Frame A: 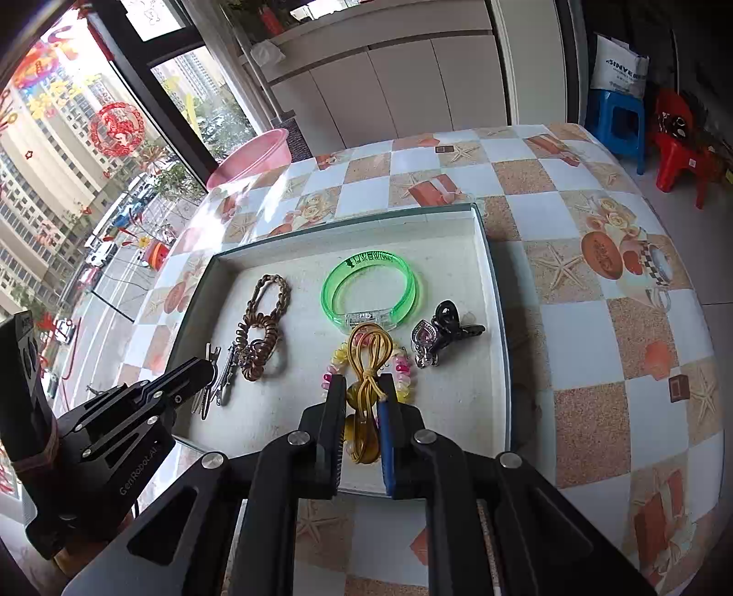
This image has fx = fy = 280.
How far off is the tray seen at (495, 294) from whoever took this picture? Estimated at 16.5 cm.
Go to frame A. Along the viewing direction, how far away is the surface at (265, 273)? I'd say 29.6 cm.
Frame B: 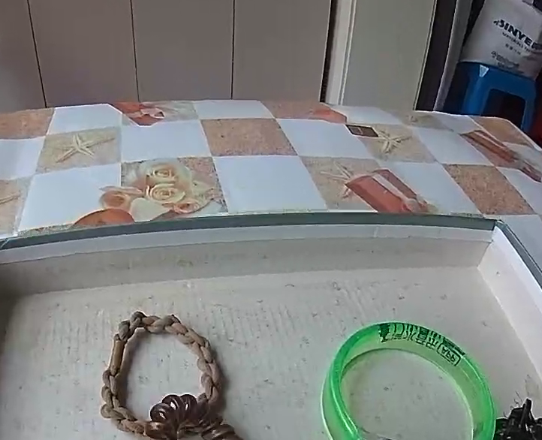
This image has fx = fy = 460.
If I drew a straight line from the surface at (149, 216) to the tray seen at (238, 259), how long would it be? About 7.2 cm.
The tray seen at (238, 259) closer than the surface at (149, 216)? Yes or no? yes
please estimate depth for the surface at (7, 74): Its depth is about 119.7 cm.
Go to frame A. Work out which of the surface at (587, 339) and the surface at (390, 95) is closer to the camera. the surface at (587, 339)
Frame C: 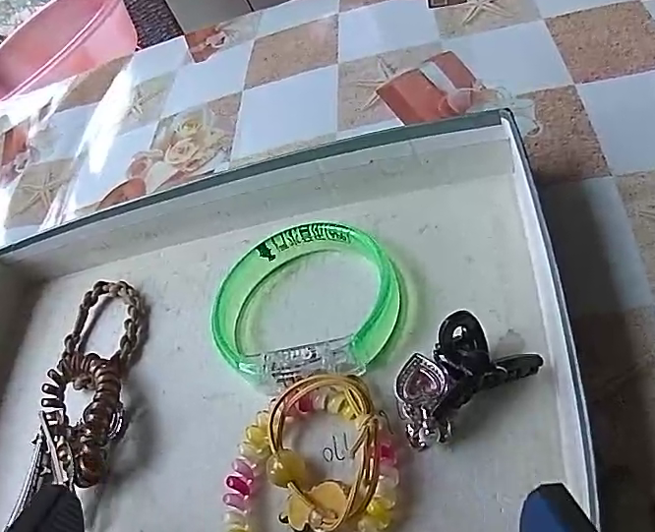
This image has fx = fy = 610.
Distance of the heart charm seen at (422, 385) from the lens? 20.1 cm or so.
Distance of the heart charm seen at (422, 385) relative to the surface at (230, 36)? I get 33.5 cm.
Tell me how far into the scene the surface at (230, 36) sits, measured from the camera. That's 43.5 cm.
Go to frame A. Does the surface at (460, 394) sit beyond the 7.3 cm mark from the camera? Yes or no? yes
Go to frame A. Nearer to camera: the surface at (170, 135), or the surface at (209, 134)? The surface at (170, 135) is closest.
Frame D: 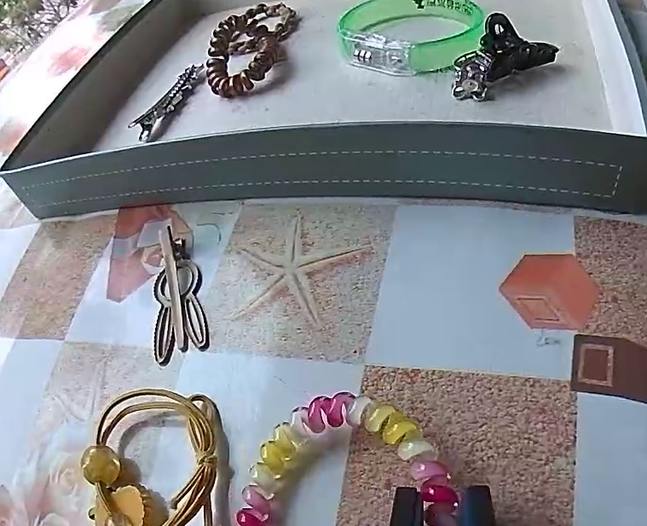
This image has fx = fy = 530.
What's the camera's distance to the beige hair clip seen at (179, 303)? It's about 18.8 cm away.
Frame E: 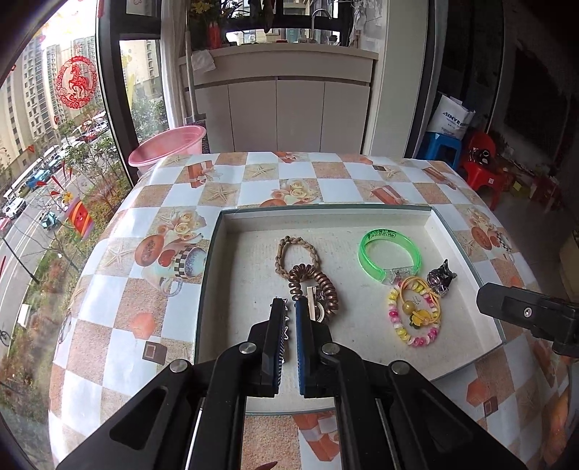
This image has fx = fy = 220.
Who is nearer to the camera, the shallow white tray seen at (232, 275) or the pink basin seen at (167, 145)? The shallow white tray is nearer.
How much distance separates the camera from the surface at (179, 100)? 103.2 cm or so.
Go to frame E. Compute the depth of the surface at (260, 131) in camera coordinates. 129.1 cm.
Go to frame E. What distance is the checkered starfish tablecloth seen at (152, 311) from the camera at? Close to 19.1 cm.
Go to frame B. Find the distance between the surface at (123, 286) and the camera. That's 21.3 cm.
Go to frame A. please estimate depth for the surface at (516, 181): Estimated at 24.7 cm.
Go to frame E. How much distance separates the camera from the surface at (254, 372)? 7.2 cm from the camera.
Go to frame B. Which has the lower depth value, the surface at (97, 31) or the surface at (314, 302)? The surface at (314, 302) is in front.
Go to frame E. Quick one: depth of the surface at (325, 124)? Its depth is about 126.8 cm.
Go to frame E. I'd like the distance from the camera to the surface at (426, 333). I'd say 18.0 cm.
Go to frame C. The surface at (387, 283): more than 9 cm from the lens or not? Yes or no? yes
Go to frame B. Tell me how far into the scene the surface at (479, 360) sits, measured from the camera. Depth: 20.9 cm.
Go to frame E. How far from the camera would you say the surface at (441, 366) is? 15.7 cm from the camera.
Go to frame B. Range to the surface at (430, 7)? I'd say 123.4 cm.
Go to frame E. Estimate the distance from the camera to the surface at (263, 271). About 23.4 cm.
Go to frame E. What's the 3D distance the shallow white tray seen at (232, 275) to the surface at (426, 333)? Straight line: 21.1 cm.
